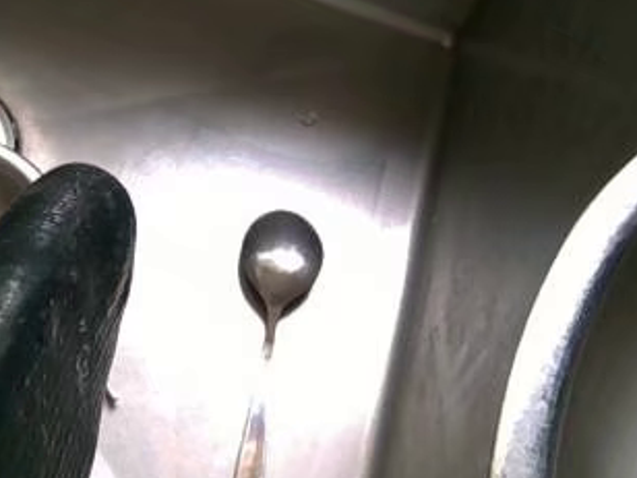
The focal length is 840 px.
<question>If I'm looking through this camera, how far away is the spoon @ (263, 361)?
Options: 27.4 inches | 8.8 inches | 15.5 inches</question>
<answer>15.5 inches</answer>
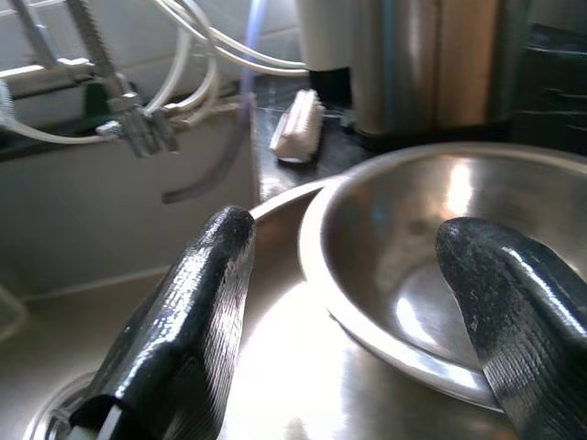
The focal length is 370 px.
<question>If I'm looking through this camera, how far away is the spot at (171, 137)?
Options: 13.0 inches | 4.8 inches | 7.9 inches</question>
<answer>13.0 inches</answer>
